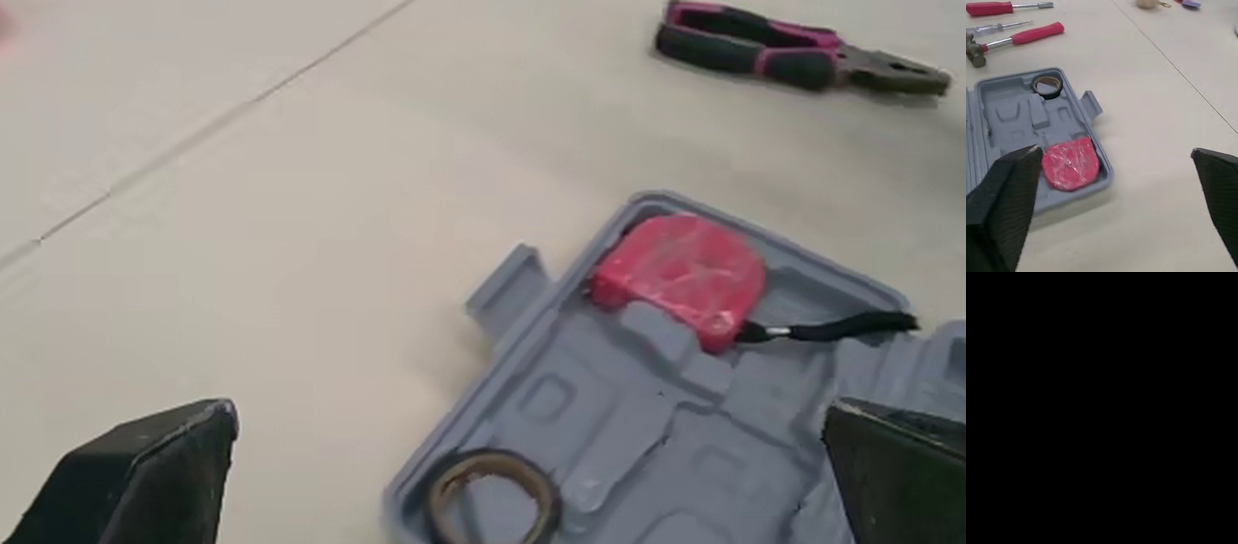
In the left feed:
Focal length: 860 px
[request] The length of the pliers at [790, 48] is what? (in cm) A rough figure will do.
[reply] 15
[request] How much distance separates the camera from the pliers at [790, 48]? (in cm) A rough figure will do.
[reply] 45
